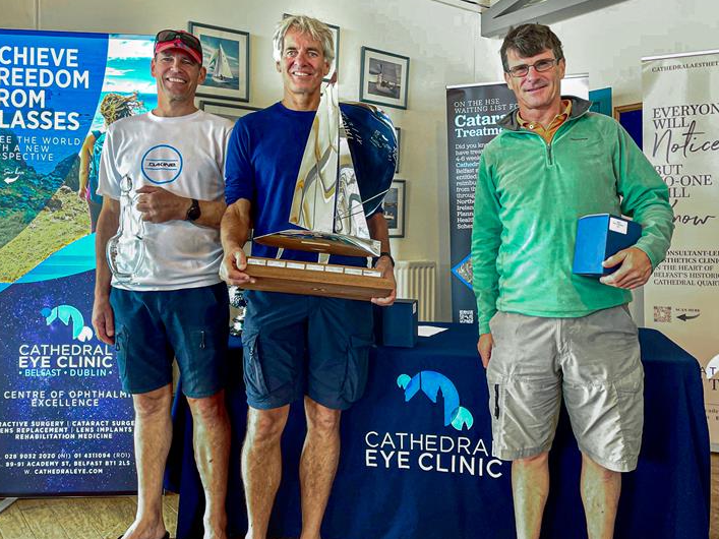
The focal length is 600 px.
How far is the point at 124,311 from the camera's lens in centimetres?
181

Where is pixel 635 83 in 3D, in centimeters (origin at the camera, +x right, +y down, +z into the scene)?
(165, -111, 356)

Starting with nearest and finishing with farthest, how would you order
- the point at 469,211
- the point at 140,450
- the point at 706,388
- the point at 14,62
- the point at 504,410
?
1. the point at 504,410
2. the point at 140,450
3. the point at 14,62
4. the point at 706,388
5. the point at 469,211

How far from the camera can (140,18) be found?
2.94 meters

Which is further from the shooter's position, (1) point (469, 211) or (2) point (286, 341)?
(1) point (469, 211)

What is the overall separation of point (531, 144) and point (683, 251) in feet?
5.84

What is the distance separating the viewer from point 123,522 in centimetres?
215

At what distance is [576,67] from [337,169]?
2967 mm

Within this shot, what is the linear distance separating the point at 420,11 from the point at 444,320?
2.03m

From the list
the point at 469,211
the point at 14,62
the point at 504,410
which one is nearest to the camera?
the point at 504,410

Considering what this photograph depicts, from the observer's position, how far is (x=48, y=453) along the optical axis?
226 centimetres

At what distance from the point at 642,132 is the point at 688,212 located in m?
0.60

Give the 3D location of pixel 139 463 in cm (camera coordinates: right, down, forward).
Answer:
(-69, 61, 190)

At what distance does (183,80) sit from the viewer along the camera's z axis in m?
1.82

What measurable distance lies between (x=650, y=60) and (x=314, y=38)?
6.65ft

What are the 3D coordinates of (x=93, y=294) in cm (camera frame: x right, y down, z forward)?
(-99, 9, 227)

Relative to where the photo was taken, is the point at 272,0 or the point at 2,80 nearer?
the point at 2,80

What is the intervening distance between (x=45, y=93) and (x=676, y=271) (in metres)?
2.87

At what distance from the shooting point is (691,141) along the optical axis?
9.34ft

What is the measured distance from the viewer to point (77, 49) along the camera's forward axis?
225 cm

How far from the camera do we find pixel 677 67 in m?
2.84

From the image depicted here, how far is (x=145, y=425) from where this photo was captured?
189 cm

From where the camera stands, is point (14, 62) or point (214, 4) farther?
point (214, 4)
